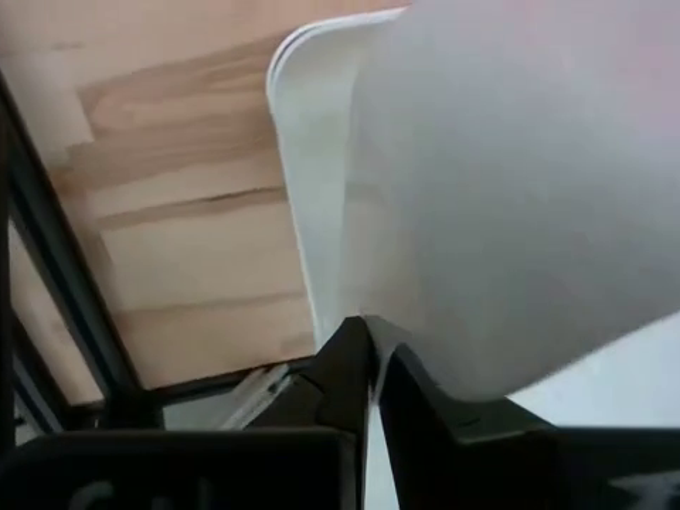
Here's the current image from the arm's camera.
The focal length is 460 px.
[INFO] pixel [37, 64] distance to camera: 9.3 in
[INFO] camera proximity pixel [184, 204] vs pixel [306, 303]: pixel [184, 204]
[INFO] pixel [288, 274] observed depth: 13.3 in
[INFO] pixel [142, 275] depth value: 12.4 in
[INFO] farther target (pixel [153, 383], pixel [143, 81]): pixel [153, 383]
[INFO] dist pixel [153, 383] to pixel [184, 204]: 6.3 in
